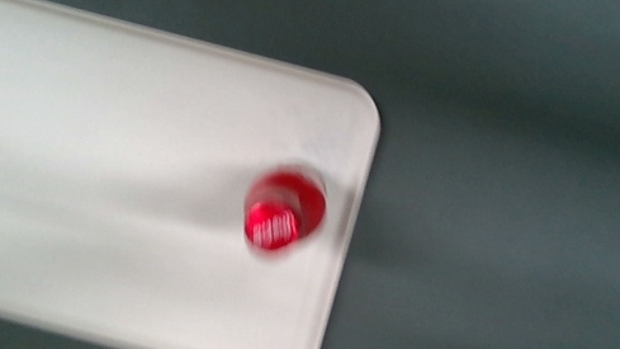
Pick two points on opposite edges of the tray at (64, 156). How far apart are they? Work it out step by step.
Real span ≈ 27.6 cm
Edges: (82, 339), (162, 32)
Span in the image = √((162 − 82)² + (339 − 32)²) = 317 px
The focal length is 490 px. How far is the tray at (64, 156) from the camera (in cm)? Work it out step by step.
Distance from the camera = focal length × real span ÷ span in the image = 490 × 27.6 ÷ 317 = 42.7 cm
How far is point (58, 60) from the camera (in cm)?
40.2
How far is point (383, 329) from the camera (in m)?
0.430
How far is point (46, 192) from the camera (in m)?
0.416
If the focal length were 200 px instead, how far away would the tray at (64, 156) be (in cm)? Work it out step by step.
Distance from the camera = focal length × real span ÷ span in the image = 200 × 27.6 ÷ 317 = 17.4 cm
